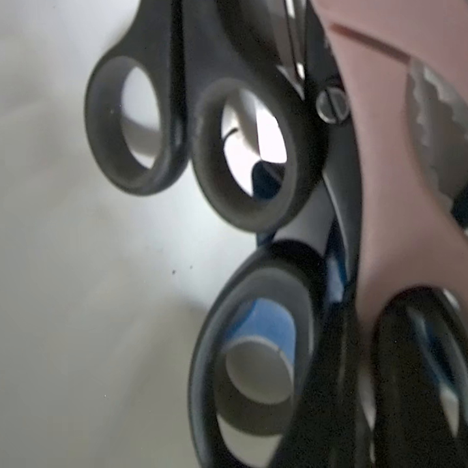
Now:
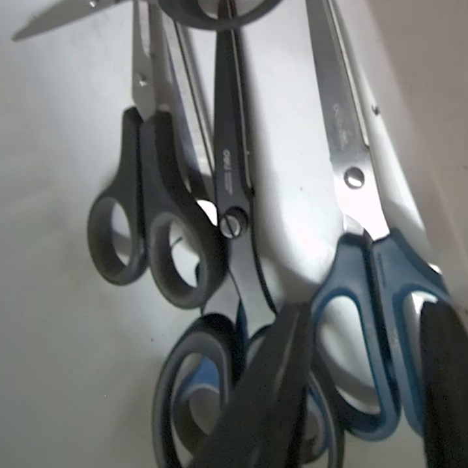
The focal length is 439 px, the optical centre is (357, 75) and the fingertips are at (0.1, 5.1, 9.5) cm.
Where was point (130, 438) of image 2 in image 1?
[147, 405]
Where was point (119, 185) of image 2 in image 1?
[141, 36]
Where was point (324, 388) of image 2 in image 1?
[467, 362]
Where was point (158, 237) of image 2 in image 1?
[208, 121]
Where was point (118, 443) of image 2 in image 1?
[132, 414]
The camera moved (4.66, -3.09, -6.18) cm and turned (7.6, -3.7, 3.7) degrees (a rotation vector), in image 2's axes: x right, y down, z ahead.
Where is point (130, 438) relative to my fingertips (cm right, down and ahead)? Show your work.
In image 1: (147, 405)
Lens distortion: small, but non-square pixels can throw off triangulation
Depth ≈ 17.4 cm
Right of the camera ≈ -9.0 cm
Down from the camera ≈ 13.5 cm
Offset = (right, down, depth) - fingertips = (-9.0, 13.5, 17.4) - (0.1, 5.1, 9.5) = (-9.1, 8.4, 7.9) cm
Between the fingers? no
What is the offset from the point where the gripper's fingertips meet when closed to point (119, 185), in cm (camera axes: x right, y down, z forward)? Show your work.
In image 1: (141, 36)
Lens distortion: small, but non-square pixels can throw off triangulation
Depth ≈ 16.7 cm
Right of the camera ≈ -9.1 cm
Down from the camera ≈ 3.9 cm
Offset = (right, down, depth) - fingertips = (-9.1, 3.9, 16.7) - (0.1, 5.1, 9.5) = (-9.2, -1.2, 7.2) cm
Between the fingers? no
